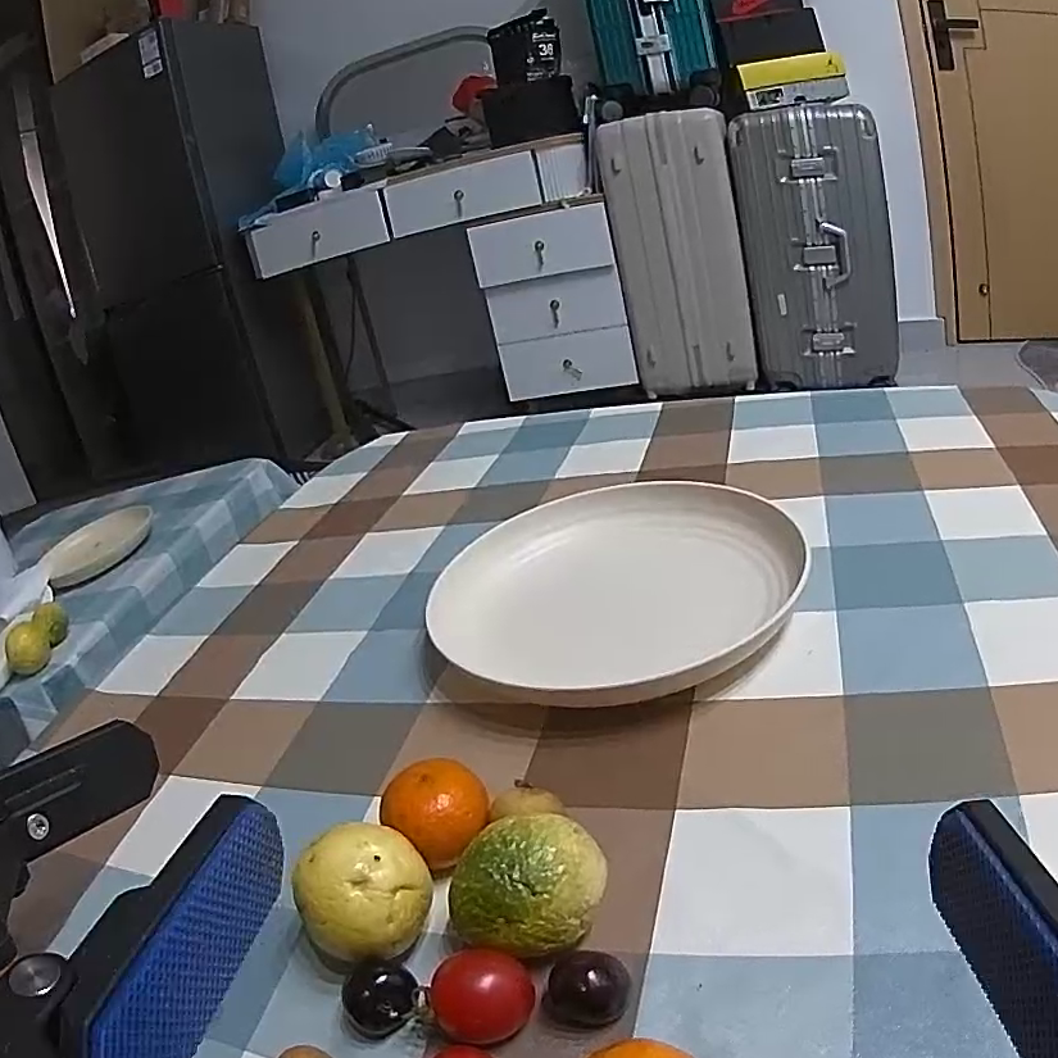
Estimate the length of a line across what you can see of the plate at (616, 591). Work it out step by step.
Real span ≈ 19.9 cm
Opposite edges: (429, 632), (808, 556)
Apparent span = √((808 − 429)² + (632 − 556)²) = 387 px
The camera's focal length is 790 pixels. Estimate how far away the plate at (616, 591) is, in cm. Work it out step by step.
Distance from the camera = focal length × real span ÷ apparent span = 790 × 19.9 ÷ 387 = 40.6 cm
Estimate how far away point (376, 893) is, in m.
0.23
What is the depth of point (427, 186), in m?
1.77
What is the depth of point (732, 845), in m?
0.28
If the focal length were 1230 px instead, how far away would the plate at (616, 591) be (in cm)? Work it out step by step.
Distance from the camera = focal length × real span ÷ apparent span = 1230 × 19.9 ÷ 387 = 63.2 cm
